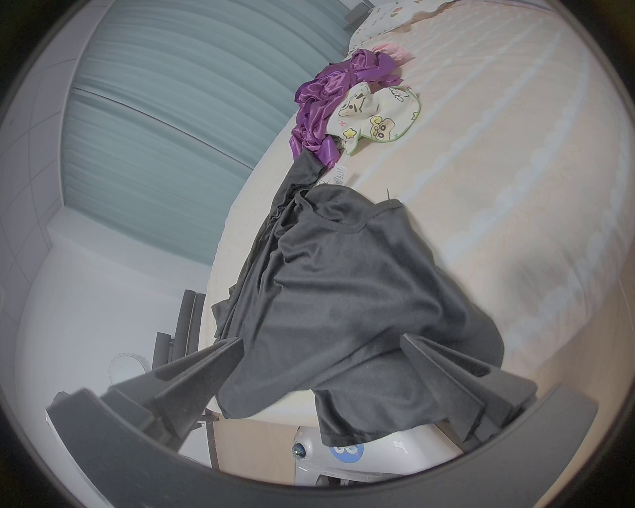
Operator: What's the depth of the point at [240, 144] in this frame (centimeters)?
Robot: Roughly 130 cm
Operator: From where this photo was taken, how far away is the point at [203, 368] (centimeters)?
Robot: Roughly 5 cm
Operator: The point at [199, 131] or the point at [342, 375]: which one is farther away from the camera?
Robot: The point at [199, 131]
